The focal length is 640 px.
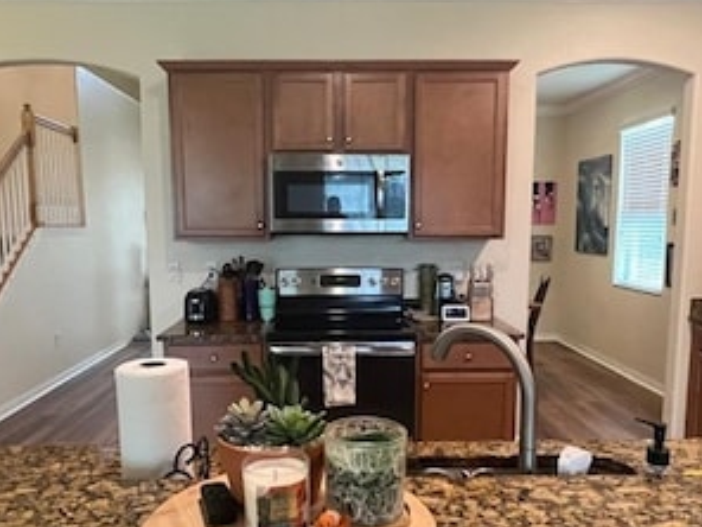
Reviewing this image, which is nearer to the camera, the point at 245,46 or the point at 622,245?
the point at 245,46

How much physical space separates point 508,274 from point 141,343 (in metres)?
5.25

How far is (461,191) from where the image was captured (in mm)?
3590

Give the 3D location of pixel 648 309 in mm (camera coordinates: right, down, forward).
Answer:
(2501, 412, 5418)

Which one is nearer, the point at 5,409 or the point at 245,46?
the point at 245,46

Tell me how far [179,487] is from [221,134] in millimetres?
2679

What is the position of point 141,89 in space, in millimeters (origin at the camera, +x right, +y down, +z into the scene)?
(-1211, -985, 3726)

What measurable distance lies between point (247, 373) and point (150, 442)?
279mm

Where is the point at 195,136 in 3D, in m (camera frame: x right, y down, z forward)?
(-0.85, -0.68, 3.52)

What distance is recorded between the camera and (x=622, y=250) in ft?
19.4

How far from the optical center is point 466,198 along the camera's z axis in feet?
11.8

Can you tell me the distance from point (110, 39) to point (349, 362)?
90.2 inches

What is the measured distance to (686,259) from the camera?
3930 mm

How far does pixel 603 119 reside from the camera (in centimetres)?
634

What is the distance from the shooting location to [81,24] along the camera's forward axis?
146 inches

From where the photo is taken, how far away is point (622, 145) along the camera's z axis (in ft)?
19.4

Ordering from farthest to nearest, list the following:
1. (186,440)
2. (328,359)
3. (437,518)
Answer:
(328,359), (186,440), (437,518)

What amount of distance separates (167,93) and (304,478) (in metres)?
3.32

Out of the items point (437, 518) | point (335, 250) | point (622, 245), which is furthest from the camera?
point (622, 245)

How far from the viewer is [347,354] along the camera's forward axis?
325 cm

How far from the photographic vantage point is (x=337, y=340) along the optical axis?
3312mm

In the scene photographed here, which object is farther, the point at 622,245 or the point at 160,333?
the point at 622,245

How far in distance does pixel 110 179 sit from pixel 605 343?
18.2ft
